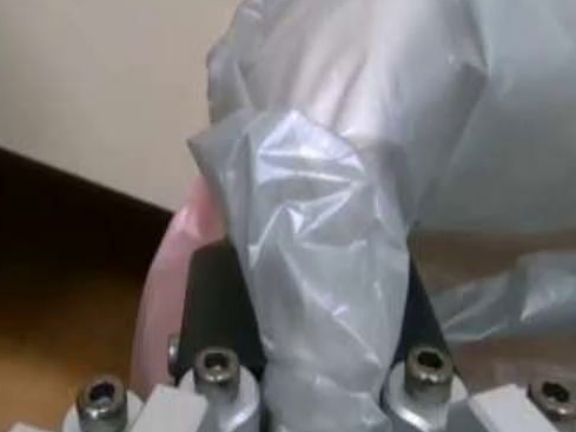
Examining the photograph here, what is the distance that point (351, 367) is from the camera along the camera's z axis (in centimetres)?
9.7

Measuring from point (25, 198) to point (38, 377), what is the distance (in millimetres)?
188

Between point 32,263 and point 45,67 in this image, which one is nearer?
point 45,67

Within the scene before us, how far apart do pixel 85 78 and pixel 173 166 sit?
58 mm

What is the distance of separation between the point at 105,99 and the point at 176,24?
4.9 centimetres

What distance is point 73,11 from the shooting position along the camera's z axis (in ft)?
0.887

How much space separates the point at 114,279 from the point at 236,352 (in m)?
0.509

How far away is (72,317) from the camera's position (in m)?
0.531

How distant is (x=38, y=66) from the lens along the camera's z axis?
28.1 centimetres

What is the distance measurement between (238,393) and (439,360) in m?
0.035

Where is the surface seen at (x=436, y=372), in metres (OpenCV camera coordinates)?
(0.025, 0.020, 0.099)

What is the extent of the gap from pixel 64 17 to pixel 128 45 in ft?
0.106

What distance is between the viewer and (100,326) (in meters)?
0.539

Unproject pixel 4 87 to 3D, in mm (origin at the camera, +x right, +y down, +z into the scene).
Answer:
(-147, -50, 286)

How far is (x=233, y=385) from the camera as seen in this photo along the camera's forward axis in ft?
0.315

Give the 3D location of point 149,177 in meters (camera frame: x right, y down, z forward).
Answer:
(-0.077, -0.016, 0.312)

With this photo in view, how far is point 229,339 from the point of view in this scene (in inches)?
4.17

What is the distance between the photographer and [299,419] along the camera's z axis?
3.80 inches

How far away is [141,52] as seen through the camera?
28.1 cm
